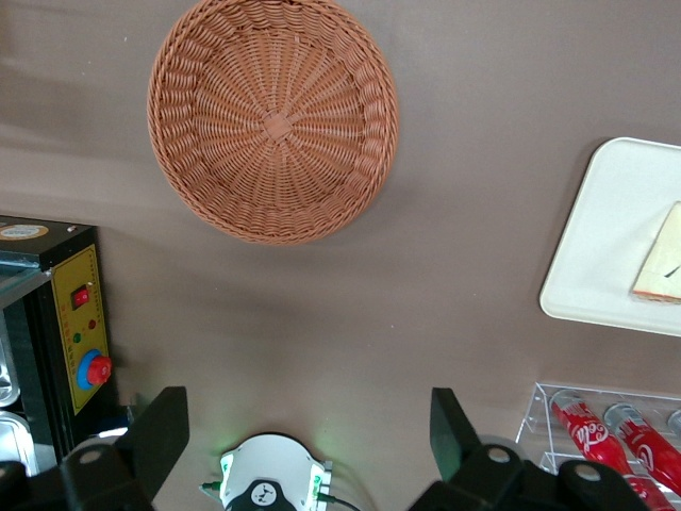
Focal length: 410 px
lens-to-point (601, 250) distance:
0.586 m
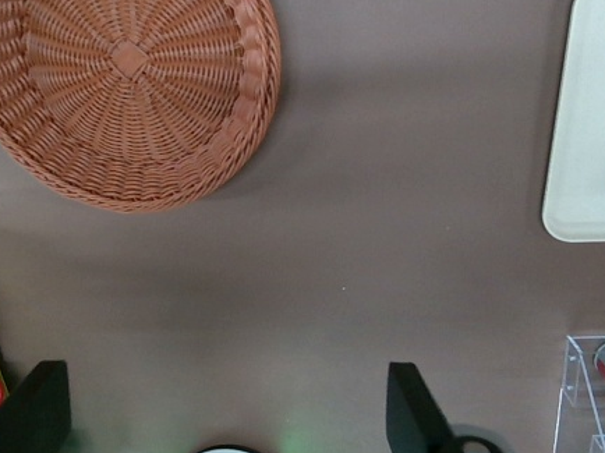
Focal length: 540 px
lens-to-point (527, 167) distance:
0.556 m
